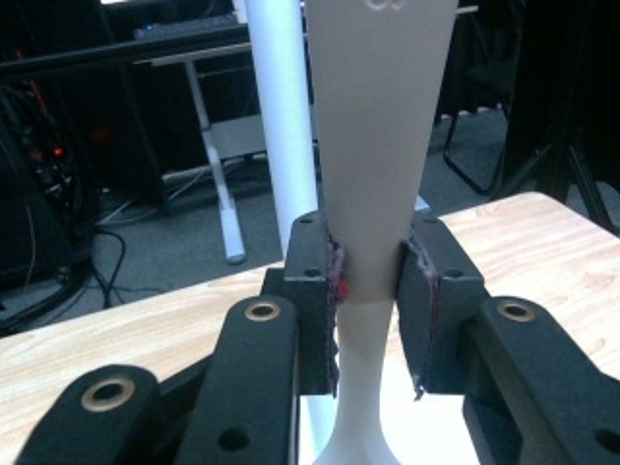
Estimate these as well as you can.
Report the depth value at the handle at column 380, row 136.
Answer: About 72 millimetres
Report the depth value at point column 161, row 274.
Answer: About 1488 millimetres
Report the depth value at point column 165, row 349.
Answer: About 435 millimetres
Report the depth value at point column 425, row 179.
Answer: About 1834 millimetres
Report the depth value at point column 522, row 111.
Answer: About 1327 millimetres
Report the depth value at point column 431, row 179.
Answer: About 1827 millimetres
